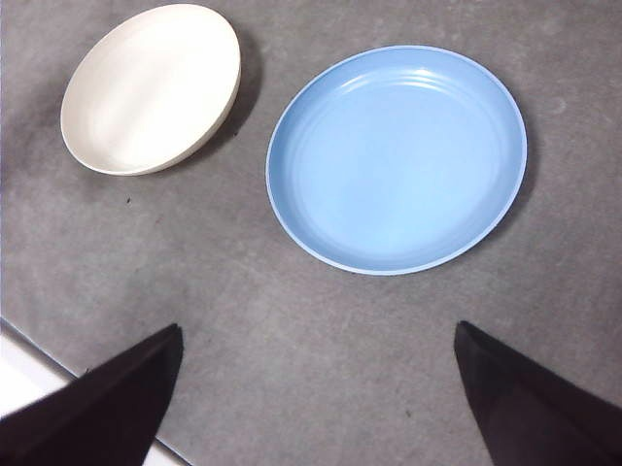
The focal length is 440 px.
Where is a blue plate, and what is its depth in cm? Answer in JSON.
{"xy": [397, 158], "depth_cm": 36.1}
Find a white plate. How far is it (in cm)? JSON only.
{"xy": [151, 87], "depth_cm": 46.4}
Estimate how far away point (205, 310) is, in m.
0.36
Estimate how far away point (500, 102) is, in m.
0.34
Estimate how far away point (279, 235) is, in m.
0.37
